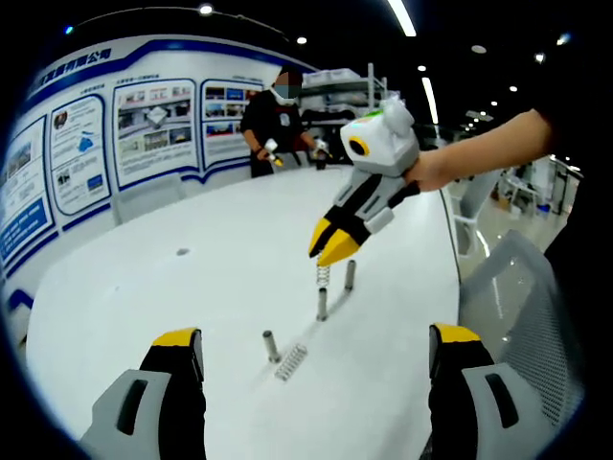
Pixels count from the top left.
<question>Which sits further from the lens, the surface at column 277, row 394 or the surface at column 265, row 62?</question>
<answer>the surface at column 265, row 62</answer>
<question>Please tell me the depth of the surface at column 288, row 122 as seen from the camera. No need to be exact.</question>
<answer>approx. 55 inches</answer>
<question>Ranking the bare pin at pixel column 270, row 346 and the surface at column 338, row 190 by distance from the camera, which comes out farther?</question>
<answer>the surface at column 338, row 190</answer>
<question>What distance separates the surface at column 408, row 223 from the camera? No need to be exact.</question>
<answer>approx. 24 inches</answer>
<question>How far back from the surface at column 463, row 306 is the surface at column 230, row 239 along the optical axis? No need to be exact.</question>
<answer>approx. 9 inches</answer>
